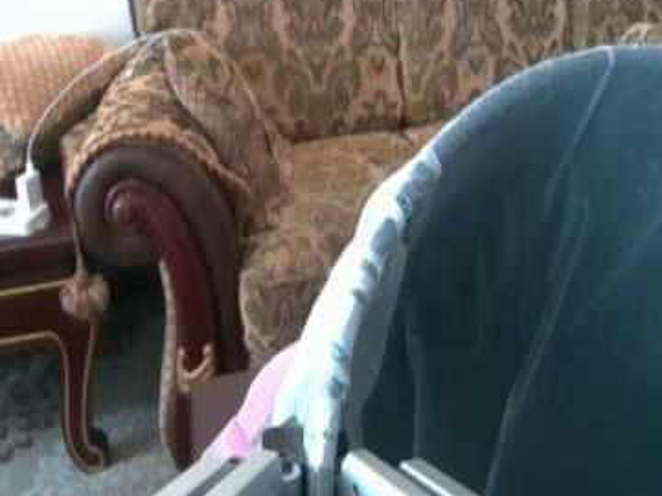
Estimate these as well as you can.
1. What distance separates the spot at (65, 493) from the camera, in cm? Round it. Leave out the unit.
142
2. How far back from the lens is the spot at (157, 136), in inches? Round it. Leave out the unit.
47
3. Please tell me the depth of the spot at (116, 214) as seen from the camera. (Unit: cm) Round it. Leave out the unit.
117
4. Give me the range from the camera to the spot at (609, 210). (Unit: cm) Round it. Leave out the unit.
26
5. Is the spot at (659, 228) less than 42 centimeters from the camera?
Yes.
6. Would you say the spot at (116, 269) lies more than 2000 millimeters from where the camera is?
No.
